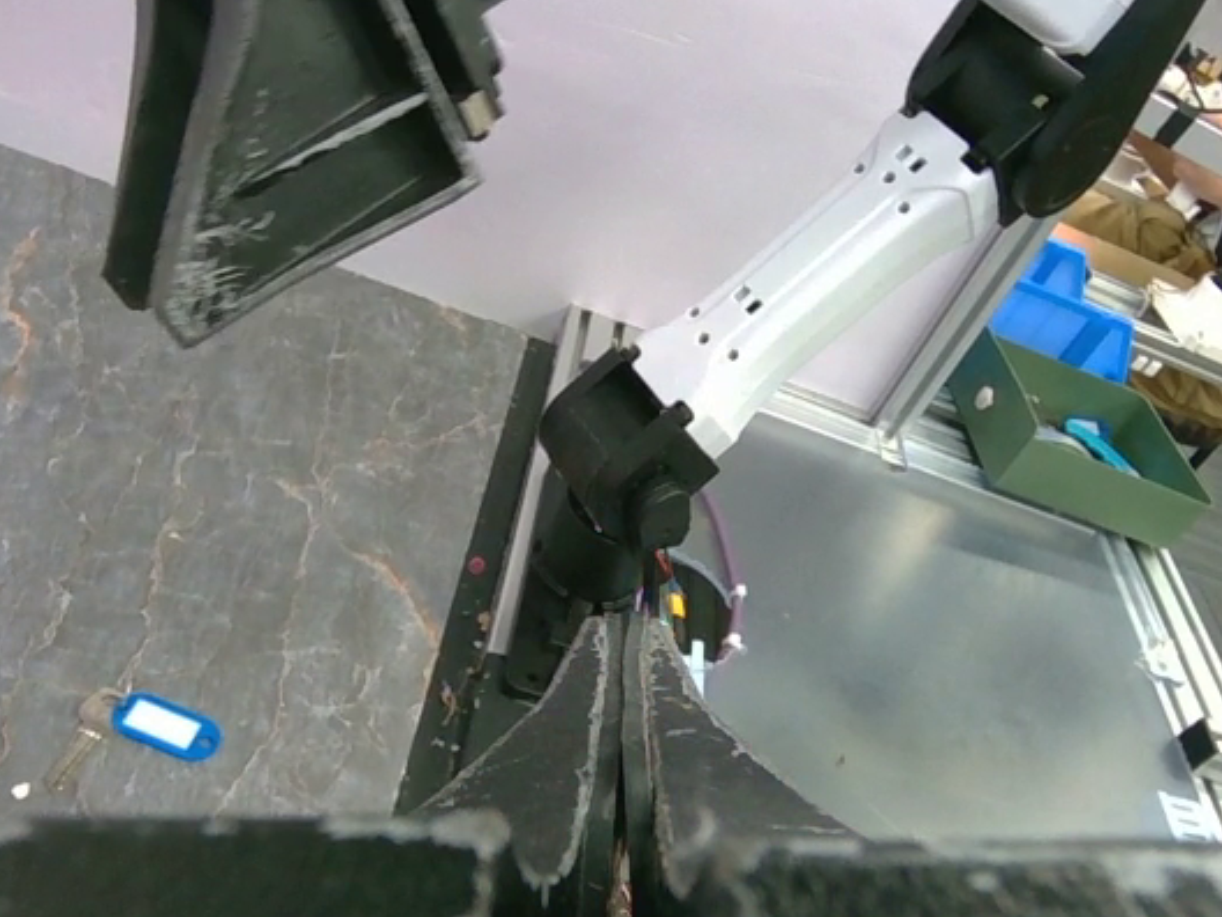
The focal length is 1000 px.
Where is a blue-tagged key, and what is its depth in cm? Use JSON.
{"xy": [149, 719], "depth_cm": 45.3}
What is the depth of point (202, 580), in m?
0.519
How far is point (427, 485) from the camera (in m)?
0.632
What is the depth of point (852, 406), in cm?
88.0
